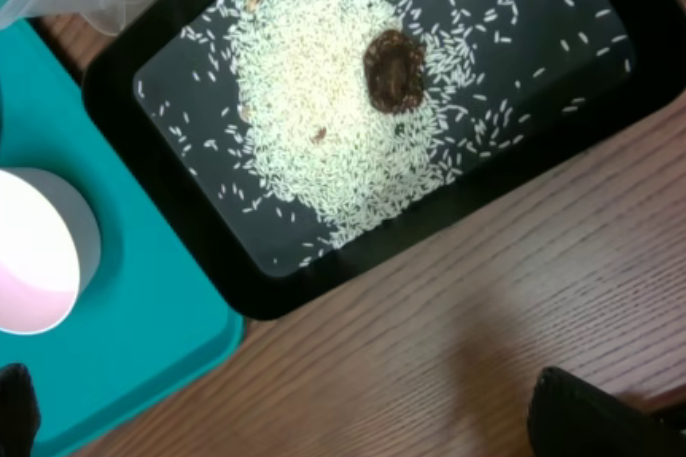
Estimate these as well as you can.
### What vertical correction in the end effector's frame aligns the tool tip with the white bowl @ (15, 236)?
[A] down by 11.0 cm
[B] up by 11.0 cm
A

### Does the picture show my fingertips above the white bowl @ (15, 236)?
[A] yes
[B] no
B

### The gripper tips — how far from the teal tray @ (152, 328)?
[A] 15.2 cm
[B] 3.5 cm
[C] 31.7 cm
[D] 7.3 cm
C

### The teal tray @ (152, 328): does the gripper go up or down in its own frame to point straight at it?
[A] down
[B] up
A

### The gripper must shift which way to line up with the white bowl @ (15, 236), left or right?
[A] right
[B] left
B

